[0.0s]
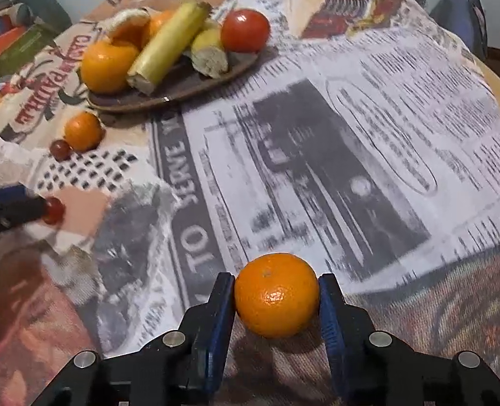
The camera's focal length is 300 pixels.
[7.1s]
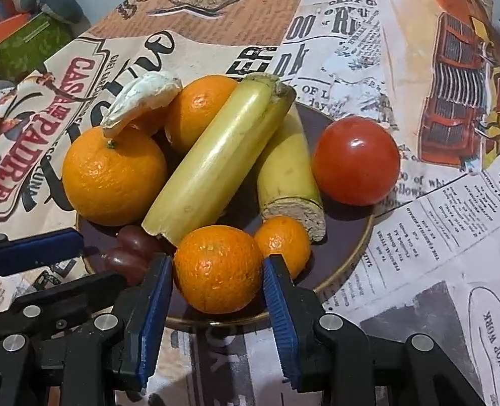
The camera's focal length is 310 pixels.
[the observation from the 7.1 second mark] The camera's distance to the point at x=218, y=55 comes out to 334 mm.
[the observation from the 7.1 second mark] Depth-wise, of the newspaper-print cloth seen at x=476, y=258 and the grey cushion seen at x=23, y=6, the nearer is the newspaper-print cloth.
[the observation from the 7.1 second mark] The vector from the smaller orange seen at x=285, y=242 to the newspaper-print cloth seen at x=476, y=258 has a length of 118 mm.
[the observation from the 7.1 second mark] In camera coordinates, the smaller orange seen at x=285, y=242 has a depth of 141 mm.
